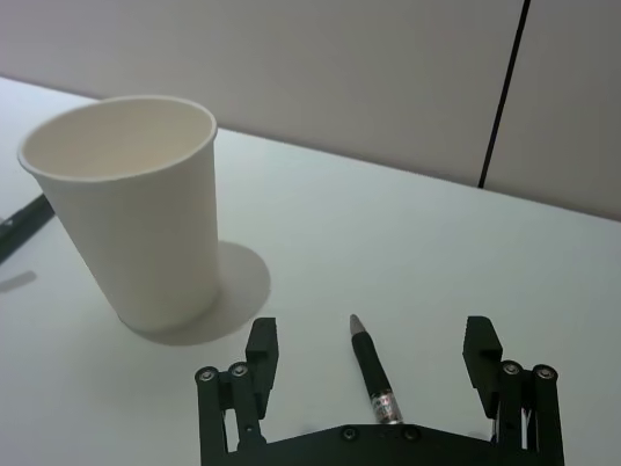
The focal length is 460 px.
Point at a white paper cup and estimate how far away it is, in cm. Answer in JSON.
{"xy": [110, 194], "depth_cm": 19.3}
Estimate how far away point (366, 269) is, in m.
0.318
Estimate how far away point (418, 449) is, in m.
0.109
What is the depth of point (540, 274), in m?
0.320
